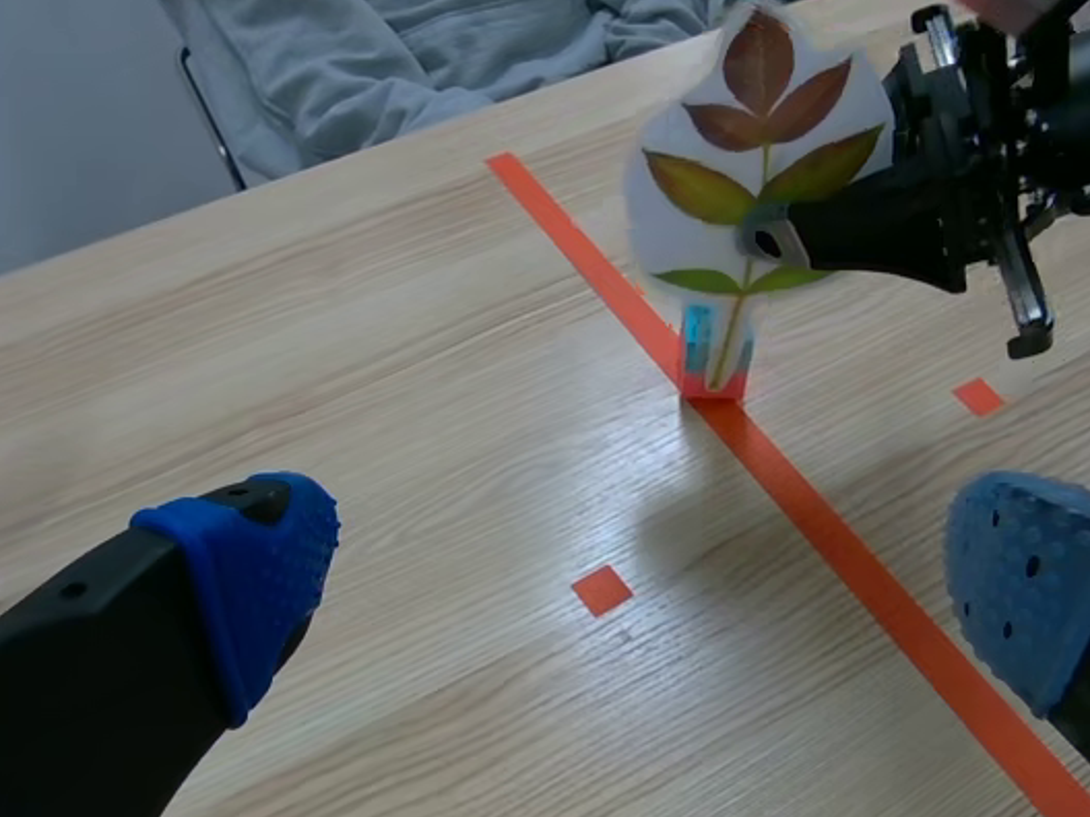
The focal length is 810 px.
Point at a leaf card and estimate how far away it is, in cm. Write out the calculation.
Pixel: (756, 172)
Edges: (665, 291), (846, 50)
Size in pixels = sqrt((846 - 665)^2 + (291 - 50)^2) = 301 px
Real size: about 10.7 cm
Distance = focal length * real size / size in pixels = 810 * 10.7 / 301 = 28.8 cm
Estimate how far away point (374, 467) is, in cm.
40.3
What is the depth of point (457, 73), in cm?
75.1
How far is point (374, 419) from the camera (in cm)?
42.2
